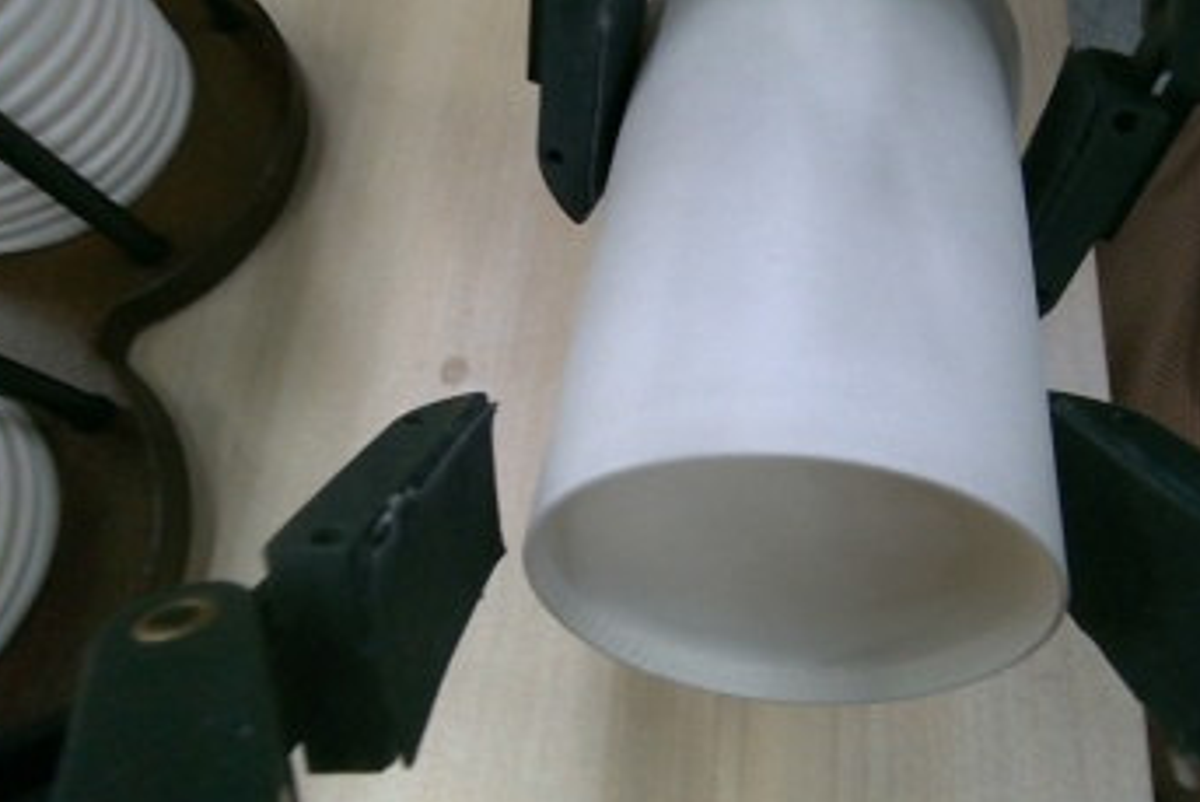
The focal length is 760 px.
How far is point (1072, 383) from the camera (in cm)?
17.6
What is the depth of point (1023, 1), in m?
0.212
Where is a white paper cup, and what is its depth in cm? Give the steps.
Pixel: (795, 541)
Edge pixels: (579, 336), (1037, 336)
Span in pixels = 1037 - 579 = 458 px
True span ~ 4.9 cm
Distance from the camera = focal length * true span / span in pixels = 760 * 4.9 / 458 = 8.1 cm
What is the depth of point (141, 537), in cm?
14.7
